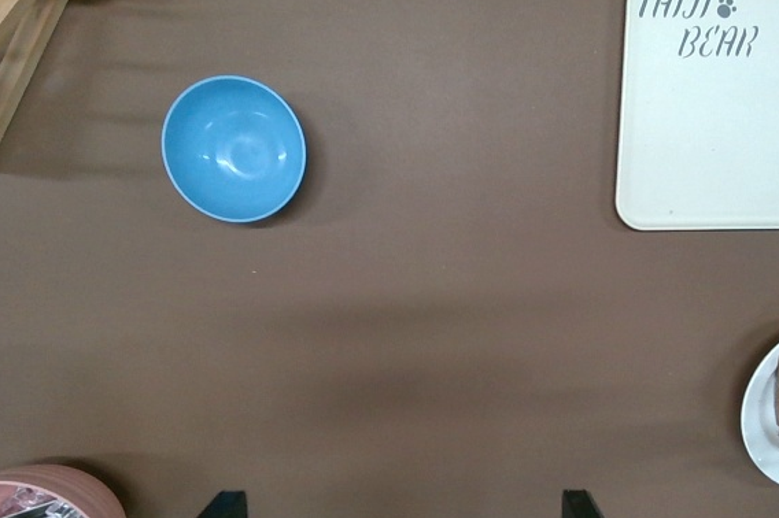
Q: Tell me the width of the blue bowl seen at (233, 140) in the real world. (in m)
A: 0.131 metres or so.
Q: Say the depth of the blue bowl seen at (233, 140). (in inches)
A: It's 20.9 inches away.
